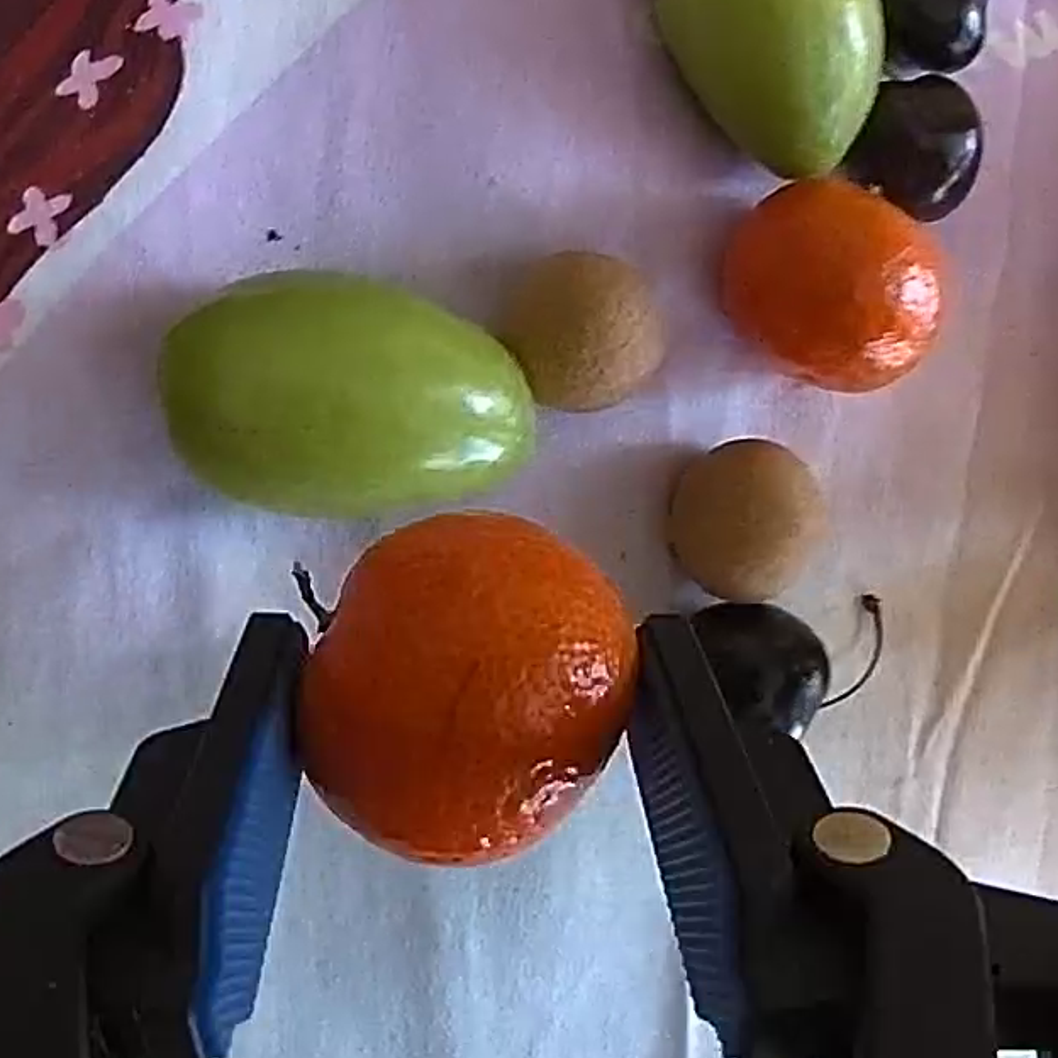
Could you tell me whether the tangerine located at (467, 685) would fit into a gap 20mm wide?
1) No
2) Yes
Answer:
1
Tell me how far into the scene the green fruit located at (768, 12) sits, measured from the camera.
1) 261mm
2) 154mm
3) 441mm
Answer:
2
How far does the tangerine located at (467, 685) sit from the green fruit located at (768, 12)?
1) 115mm
2) 74mm
Answer:
1
